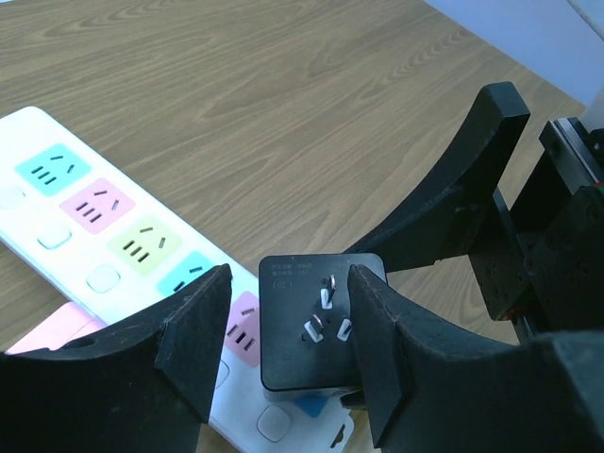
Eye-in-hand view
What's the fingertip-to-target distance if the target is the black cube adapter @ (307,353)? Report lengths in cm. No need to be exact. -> Estimated at 3cm.
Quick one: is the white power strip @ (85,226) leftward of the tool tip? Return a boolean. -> true
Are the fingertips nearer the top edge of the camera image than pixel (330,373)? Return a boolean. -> True.
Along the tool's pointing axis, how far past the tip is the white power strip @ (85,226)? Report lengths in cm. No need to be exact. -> 6cm ahead.
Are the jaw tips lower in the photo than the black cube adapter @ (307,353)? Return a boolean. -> False.
